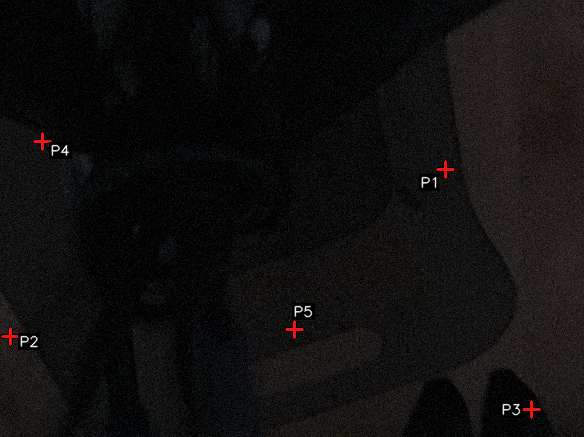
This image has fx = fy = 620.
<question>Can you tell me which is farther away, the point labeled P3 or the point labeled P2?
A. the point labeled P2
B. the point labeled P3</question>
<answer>A. the point labeled P2</answer>
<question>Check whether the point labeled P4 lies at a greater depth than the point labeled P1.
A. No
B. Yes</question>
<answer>A. No</answer>
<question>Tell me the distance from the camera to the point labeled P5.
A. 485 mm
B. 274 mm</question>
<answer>B. 274 mm</answer>
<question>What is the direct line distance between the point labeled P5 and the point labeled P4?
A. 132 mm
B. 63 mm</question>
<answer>A. 132 mm</answer>
